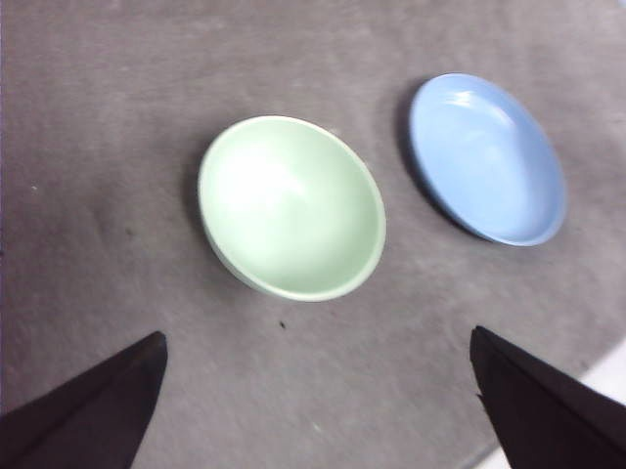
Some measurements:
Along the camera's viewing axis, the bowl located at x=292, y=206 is 355mm out.
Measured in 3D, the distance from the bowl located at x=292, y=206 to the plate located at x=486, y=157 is 261mm.
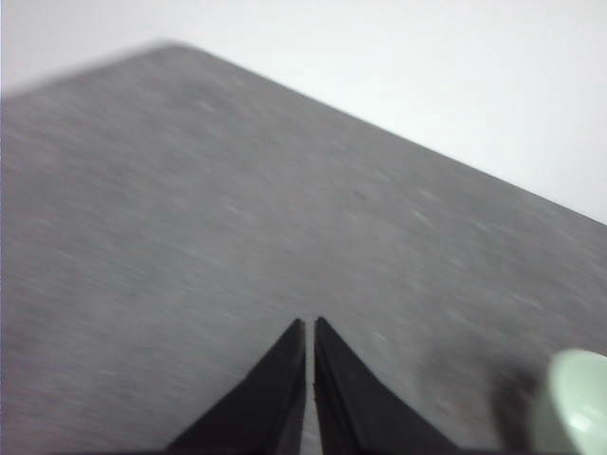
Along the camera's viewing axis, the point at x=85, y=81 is 447mm out.
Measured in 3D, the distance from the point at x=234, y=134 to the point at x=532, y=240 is 405mm.
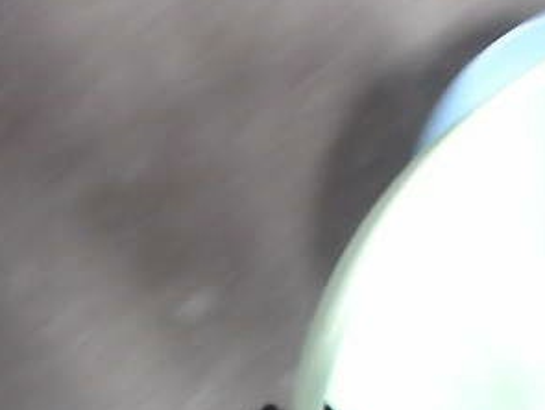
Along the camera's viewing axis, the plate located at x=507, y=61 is 317mm out.
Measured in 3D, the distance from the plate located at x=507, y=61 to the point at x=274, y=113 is 90mm.
